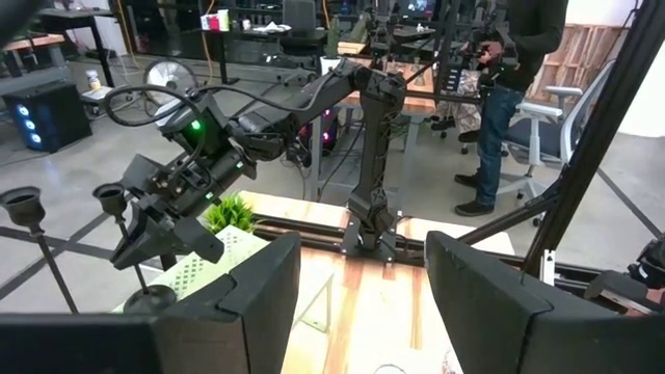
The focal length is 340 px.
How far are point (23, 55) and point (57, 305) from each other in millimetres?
2196

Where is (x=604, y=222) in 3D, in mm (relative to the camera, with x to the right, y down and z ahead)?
(1813, 214, 2243)

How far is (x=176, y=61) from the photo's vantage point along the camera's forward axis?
3219 mm

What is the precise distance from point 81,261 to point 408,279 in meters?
1.656

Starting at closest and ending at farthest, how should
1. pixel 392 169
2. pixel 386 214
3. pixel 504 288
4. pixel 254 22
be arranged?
pixel 504 288 → pixel 386 214 → pixel 392 169 → pixel 254 22

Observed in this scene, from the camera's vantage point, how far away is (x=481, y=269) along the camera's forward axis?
0.076 metres

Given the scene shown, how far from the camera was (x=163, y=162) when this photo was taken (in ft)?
8.390

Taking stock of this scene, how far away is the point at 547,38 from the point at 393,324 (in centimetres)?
159.9

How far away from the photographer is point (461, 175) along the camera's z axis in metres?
2.716

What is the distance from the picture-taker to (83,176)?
2.304m

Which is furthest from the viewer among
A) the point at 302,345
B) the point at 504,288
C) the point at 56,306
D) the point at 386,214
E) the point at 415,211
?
the point at 415,211

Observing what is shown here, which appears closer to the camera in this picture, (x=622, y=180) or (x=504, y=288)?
(x=504, y=288)

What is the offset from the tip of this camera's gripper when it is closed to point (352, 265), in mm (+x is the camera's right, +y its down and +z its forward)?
(35, 171, 749)

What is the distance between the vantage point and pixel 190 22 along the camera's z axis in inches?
148.53

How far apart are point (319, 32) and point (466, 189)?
2174 millimetres

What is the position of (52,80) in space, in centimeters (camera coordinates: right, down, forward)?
(-219.6, -85.9, 259.0)

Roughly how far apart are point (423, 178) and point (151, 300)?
7.800 ft

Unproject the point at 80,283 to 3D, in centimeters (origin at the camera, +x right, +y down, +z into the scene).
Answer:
(-116.4, 42.2, 152.5)

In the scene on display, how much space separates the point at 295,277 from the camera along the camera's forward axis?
96 millimetres

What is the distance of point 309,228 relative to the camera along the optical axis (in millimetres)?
919

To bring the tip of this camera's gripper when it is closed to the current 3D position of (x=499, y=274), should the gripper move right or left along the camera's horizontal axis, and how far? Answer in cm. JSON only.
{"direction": "right", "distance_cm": 2.6}

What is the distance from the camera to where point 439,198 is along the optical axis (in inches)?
94.46

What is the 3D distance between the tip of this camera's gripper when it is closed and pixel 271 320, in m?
0.044

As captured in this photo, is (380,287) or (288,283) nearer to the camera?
(288,283)

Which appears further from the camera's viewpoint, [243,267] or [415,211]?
[415,211]

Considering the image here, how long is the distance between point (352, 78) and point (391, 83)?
7.2 centimetres

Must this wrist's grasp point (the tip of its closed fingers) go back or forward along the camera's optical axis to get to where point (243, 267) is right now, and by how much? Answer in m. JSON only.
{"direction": "back", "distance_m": 0.032}
